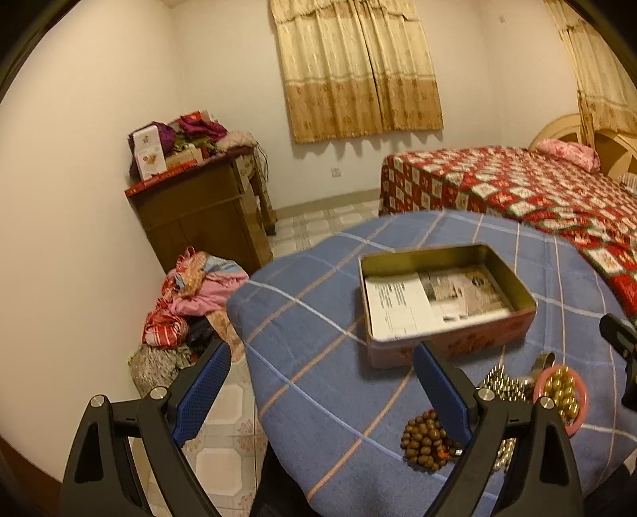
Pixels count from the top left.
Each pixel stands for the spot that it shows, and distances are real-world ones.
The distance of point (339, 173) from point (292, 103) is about 0.82 m.
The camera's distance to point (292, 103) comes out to 1.73 m.
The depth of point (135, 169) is 0.92 m.
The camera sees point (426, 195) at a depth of 1.01 m.
